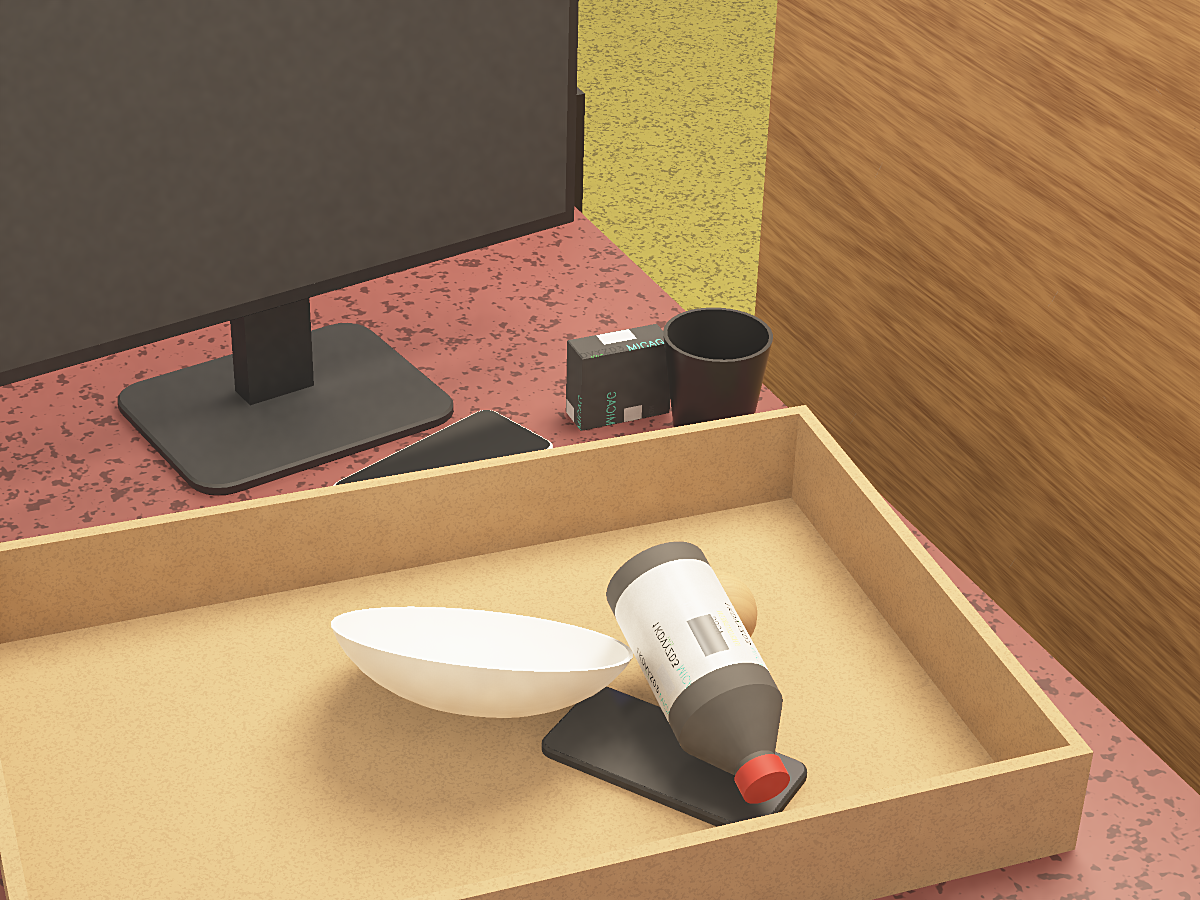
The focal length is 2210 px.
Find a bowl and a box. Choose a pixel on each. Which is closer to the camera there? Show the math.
Bowl: at (482, 649), depth ~ 144.4 cm
Box: at (617, 377), depth ~ 167.3 cm
Comparison: 144.4 < 167.3
Answer: bowl
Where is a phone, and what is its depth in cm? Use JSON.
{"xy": [654, 760], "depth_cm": 134.9}
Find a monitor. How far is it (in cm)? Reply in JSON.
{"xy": [265, 199], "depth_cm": 159.6}
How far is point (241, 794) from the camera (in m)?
1.326
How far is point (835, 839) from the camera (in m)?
1.231
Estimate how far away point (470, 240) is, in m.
1.725
